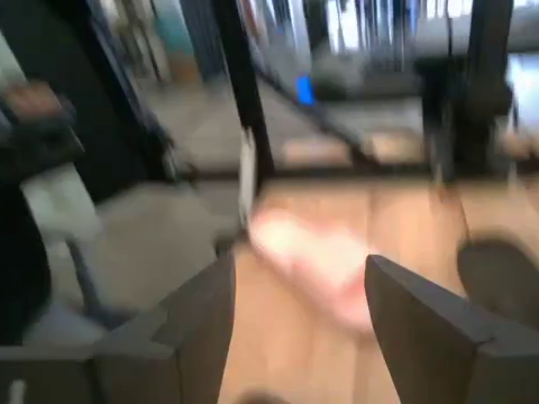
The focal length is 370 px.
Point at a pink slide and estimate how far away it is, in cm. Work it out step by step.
Pixel: (314, 254)
Endpoints: (301, 288), (349, 232)
Apparent size = sqrt((349 - 301)**2 + (288 - 232)**2) = 74 px
Actual size ~ 9.3 cm
Distance from the camera = focal length * actual size / apparent size = 370 * 9.3 / 74 = 46.5 cm
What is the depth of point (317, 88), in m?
0.93
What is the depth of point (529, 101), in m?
0.71
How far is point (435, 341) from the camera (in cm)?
7.1
